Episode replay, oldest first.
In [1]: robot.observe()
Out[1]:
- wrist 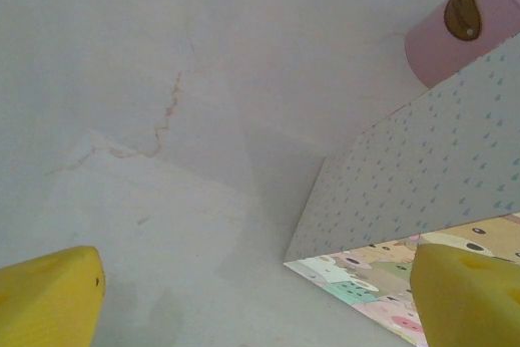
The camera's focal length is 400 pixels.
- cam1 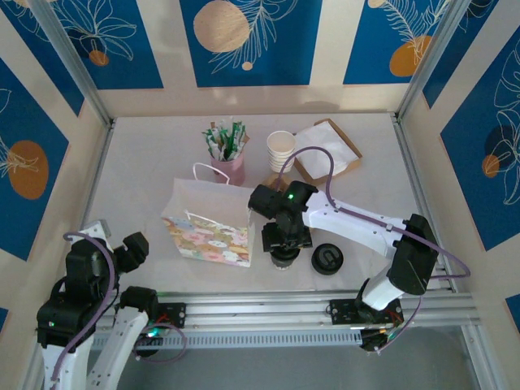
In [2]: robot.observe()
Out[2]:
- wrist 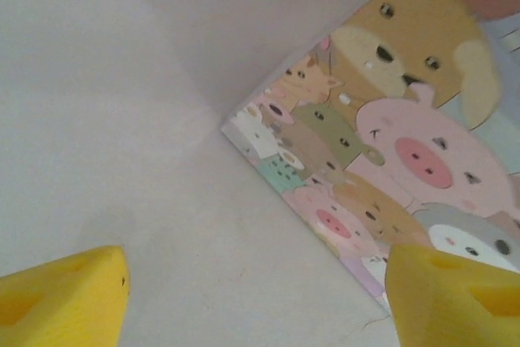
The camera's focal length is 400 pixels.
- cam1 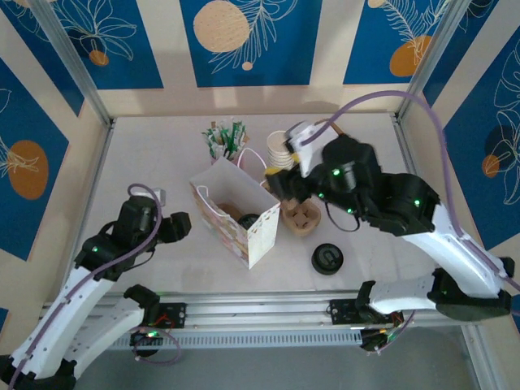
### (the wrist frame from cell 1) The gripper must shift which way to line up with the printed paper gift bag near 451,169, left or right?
right

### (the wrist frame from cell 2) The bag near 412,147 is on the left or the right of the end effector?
right

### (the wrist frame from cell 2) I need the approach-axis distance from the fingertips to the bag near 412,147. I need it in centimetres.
roughly 6.8 centimeters

